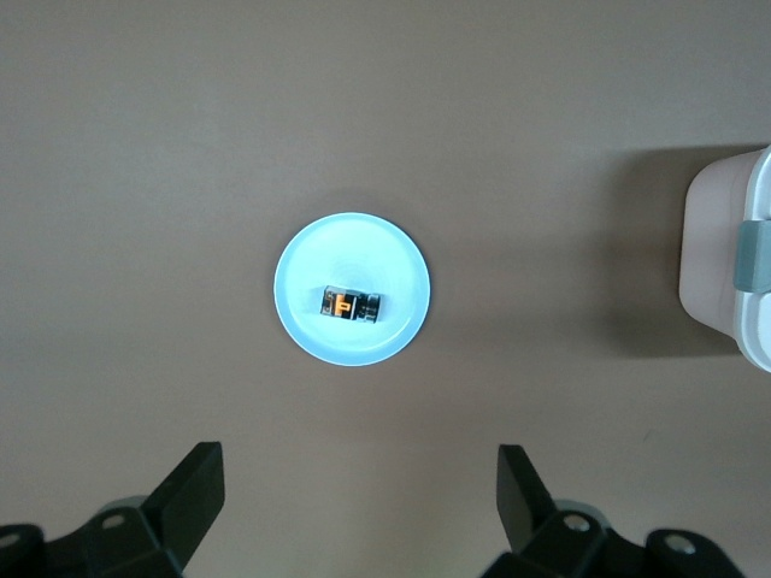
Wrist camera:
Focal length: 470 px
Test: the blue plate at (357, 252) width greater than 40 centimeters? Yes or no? No.
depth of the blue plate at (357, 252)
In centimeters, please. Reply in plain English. 56 centimeters or so.
